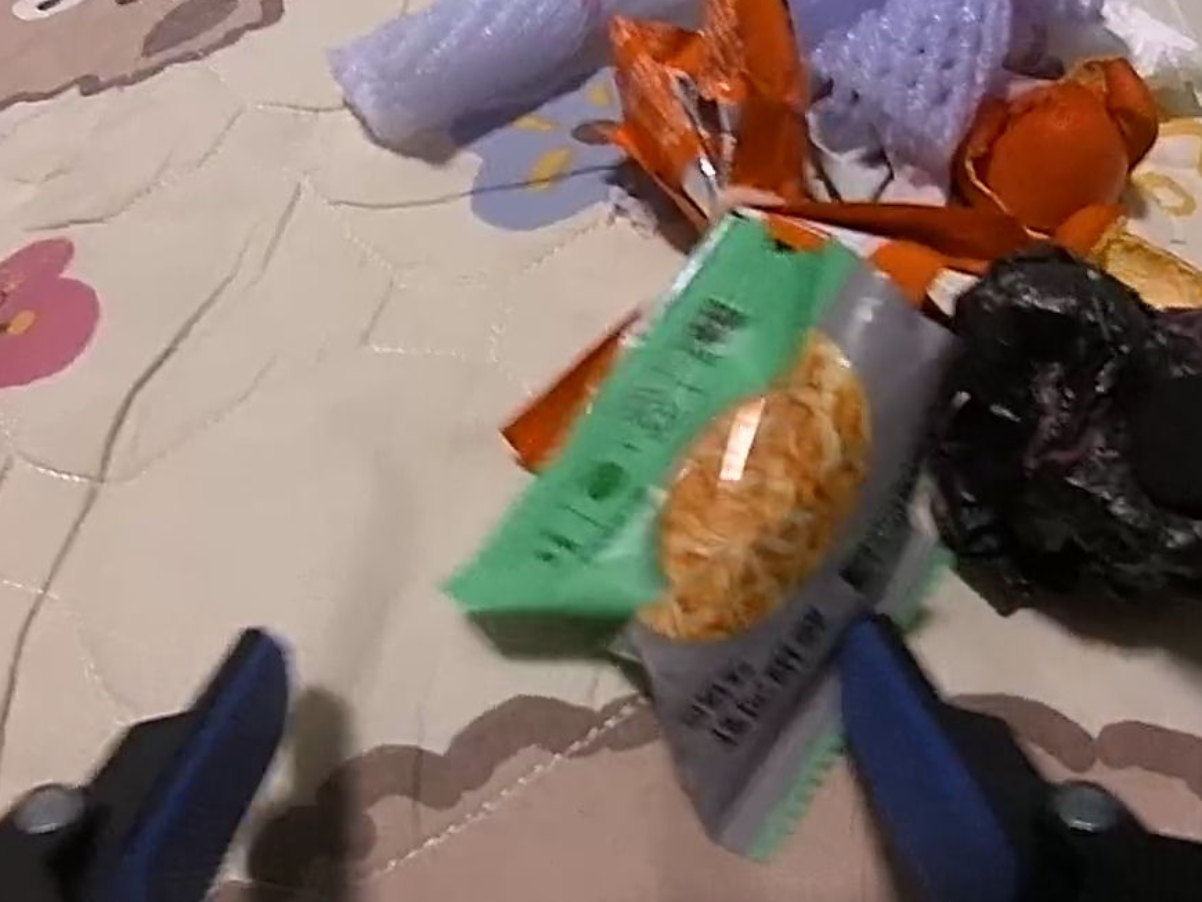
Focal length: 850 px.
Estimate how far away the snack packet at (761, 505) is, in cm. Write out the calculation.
Actual span ≈ 5.8 cm
Opposite edges: (644, 669), (909, 299)
Apparent span = sqrt((909 - 644)^2 + (669 - 299)^2) = 455 px
Depth = focal length * actual span / apparent span = 850 * 5.8 / 455 = 10.8 cm
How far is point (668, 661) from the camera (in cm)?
10.3
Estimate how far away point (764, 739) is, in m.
0.11
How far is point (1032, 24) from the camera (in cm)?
19.6
